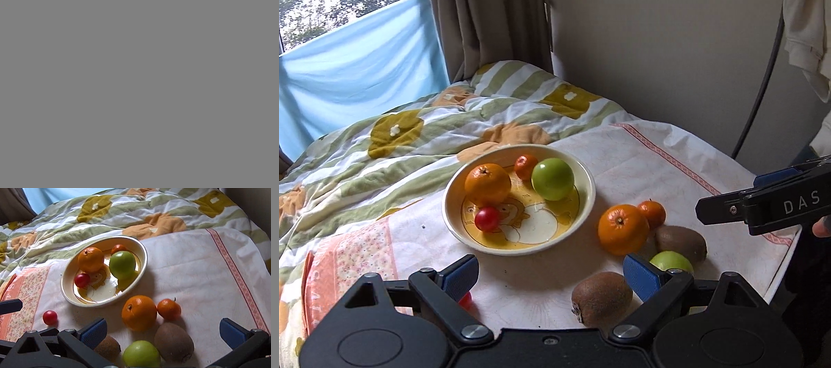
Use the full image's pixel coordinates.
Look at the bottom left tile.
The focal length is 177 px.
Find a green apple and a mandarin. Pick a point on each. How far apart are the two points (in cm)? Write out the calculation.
Green apple: at (141, 354), depth ≈ 21.5 cm
Mandarin: at (169, 309), depth ≈ 27.1 cm
Offset in the image plane ≈ 6.4 cm
Depth offset = 27.1 - 21.5 = 5.6 cm
Straight-line distance = sqrt(offset in the image plane^2 + depth offset^2) = sqrt(6.4^2 + 5.6^2) = 8.5 cm
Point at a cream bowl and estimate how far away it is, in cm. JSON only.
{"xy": [144, 264], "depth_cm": 33.6}
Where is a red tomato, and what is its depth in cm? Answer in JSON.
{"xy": [50, 318], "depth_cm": 30.3}
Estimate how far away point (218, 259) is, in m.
0.37
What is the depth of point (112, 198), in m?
0.95
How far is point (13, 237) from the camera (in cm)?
96.4
